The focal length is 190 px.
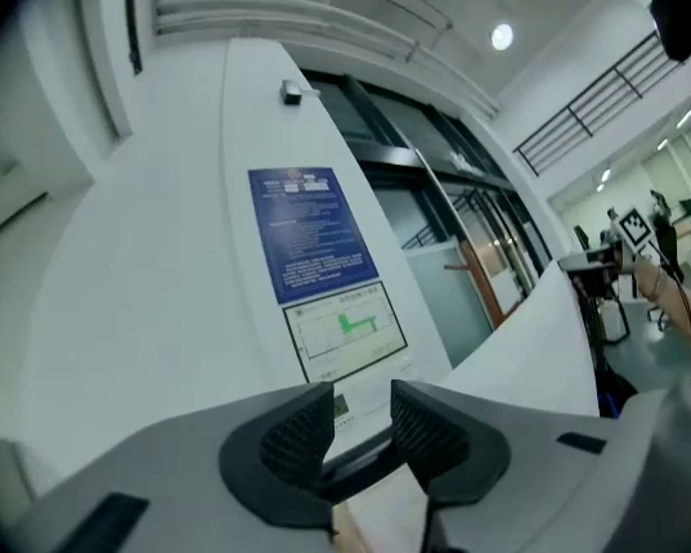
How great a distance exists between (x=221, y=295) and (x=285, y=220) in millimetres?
266

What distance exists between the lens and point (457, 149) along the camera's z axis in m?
2.625

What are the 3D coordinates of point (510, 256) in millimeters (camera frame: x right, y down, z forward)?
(1761, -238, 1691)

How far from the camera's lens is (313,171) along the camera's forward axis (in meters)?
0.657

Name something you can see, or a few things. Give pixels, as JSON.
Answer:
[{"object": "cloth", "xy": [533, 349]}]

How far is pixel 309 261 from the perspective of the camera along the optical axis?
52.6 cm

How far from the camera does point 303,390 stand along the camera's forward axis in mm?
95

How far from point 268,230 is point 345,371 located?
423mm

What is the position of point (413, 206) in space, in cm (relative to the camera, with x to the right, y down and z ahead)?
(56.0, -59.2, 152.5)

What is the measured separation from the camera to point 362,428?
40.4cm

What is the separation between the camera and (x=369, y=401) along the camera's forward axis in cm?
43.7

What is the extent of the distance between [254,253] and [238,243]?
0.171 ft

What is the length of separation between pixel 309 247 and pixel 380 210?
32.2 centimetres

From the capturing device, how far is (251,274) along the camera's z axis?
46.7 cm

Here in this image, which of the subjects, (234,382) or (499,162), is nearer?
(234,382)

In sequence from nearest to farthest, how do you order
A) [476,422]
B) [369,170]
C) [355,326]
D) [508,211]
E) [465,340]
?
[476,422] → [355,326] → [465,340] → [369,170] → [508,211]

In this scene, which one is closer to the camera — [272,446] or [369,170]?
[272,446]

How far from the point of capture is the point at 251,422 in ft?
0.202
